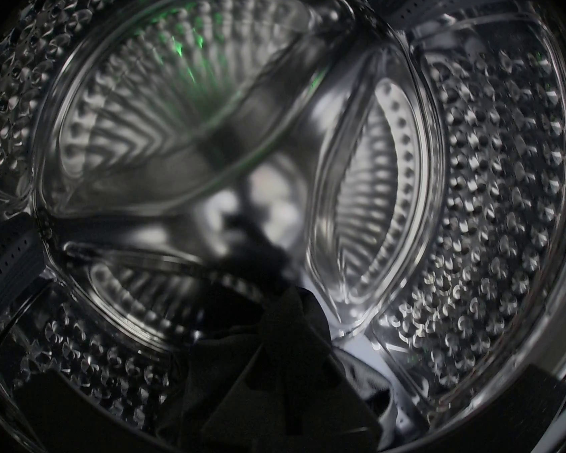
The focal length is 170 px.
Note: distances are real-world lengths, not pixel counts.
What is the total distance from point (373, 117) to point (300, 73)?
0.290ft

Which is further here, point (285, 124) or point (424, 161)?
point (424, 161)

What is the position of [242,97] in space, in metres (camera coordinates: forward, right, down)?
(0.102, -0.028, -0.088)

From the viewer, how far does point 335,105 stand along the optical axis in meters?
0.12

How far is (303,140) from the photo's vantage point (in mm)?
118

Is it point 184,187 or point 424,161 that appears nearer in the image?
point 184,187

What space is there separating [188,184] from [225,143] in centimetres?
3.8

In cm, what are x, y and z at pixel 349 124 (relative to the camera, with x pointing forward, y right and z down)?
(13.1, 5.6, -8.8)

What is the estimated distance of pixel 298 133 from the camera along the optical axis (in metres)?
0.12

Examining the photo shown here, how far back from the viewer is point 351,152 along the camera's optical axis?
0.463 feet

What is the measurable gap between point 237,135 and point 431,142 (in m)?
0.26

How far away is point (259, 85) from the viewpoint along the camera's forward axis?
4.04 inches

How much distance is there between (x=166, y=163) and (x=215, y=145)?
3.9 centimetres

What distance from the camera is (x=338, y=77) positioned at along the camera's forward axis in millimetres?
114

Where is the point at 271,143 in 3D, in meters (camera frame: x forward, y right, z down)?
(0.111, -0.008, -0.056)

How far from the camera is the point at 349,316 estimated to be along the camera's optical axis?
0.762ft

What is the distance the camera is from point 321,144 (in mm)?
123

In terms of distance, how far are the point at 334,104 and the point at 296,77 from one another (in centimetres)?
3.7

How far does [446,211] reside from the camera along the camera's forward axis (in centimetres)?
19.0

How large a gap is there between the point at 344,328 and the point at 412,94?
341 mm
